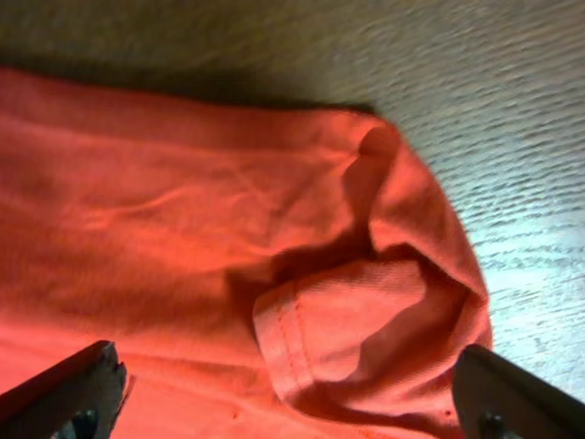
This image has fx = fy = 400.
Seen from the camera, pixel column 94, row 220 lies at a depth of 0.125 m.
Seen from the camera, pixel column 198, row 221 lies at a depth of 0.127 m.
Seen from the camera, pixel column 405, row 420 lies at a depth of 0.152 m.
Seen from the camera, pixel column 300, row 231 lies at a depth of 0.129 m.
Seen from the camera, pixel column 144, row 71 lies at a depth of 0.108 m.
